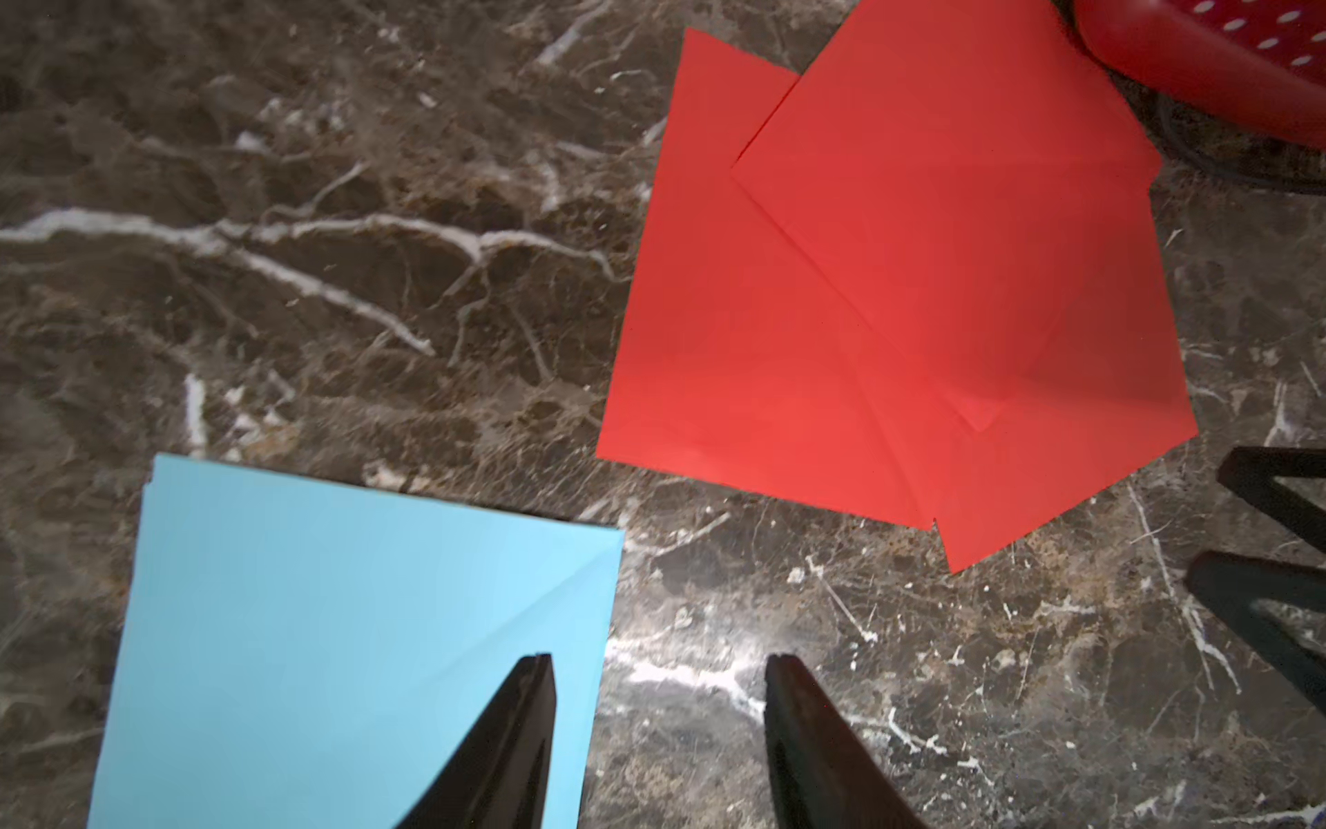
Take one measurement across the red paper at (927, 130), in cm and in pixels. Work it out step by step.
True size ~ 18.9 cm
Endpoints: (834, 38), (1082, 285)
Size in pixels = sqrt((1082 - 834)**2 + (285 - 38)**2) = 350 px
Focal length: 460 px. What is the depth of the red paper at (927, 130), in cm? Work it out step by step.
Depth = focal length * true size / size in pixels = 460 * 18.9 / 350 = 24.8 cm
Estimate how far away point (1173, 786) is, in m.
0.303
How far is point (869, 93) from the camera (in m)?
0.230
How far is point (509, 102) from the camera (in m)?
0.199
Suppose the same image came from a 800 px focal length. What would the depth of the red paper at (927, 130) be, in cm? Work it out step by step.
Depth = focal length * true size / size in pixels = 800 * 18.9 / 350 = 43.2 cm
